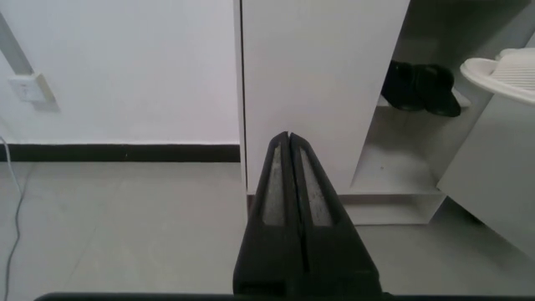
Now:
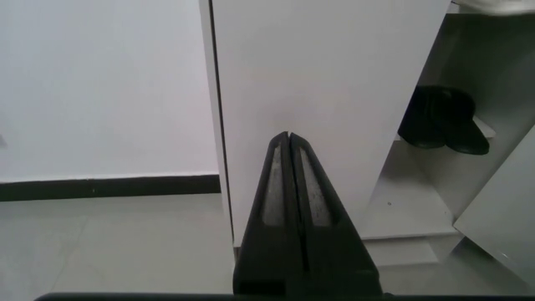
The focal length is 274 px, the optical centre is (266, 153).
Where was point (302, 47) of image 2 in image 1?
[308, 18]
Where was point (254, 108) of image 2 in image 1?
[271, 65]
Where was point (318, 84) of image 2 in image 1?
[319, 48]
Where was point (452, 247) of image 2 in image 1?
[437, 206]
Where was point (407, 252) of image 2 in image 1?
[397, 212]
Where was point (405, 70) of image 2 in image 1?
[385, 38]
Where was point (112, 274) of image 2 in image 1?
[144, 221]
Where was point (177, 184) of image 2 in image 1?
[199, 151]
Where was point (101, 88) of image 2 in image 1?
[142, 62]
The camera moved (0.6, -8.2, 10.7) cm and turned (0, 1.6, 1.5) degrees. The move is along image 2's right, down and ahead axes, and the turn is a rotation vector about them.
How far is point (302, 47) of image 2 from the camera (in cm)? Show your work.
In image 1: (308, 18)
Lens distortion: small
With the camera's turn undone = (308, 18) rotated by (0, -1.6, -1.5) degrees = (297, 18)
Disparity in y = 18 - 47 = -29 px
Pixels from centre = 18 - 153 = -135 px
Depth = (focal length * move down - pixels from centre * move ahead) / disparity = (274 * (-8.2) - (-135) * 10.7) / (-29) = (-2246.8 - (-1444.5)) / (-29) = -802.3 / (-29) = 27.7 cm
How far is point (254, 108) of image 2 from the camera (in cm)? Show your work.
In image 1: (271, 65)
Lens distortion: small
With the camera's turn undone = (271, 65) rotated by (0, -1.6, -1.5) degrees = (261, 65)
Disparity in y = 65 - 108 = -43 px
Pixels from centre = 65 - 153 = -88 px
Depth = (focal length * move down - pixels from centre * move ahead) / disparity = (274 * (-8.2) - (-88) * 10.7) / (-43) = (-2246.8 - (-941.6)) / (-43) = -1305.2 / (-43) = 30.4 cm
